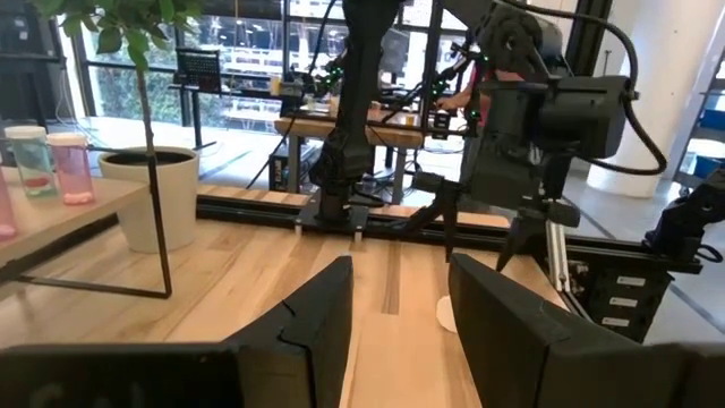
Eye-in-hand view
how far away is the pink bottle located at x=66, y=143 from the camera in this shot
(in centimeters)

around 31.4cm

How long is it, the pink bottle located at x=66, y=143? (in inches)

around 2.5in

